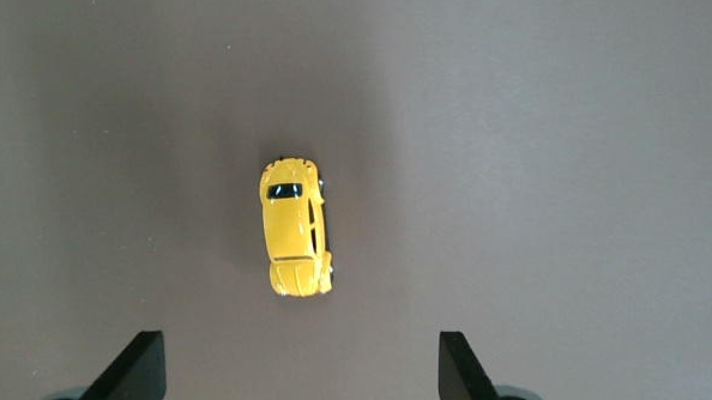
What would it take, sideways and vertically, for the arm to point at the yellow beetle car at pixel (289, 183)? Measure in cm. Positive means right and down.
-2.0, -3.4
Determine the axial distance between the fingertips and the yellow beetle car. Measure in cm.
17.1
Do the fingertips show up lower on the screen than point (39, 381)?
no
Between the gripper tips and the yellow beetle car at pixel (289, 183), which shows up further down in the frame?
the gripper tips
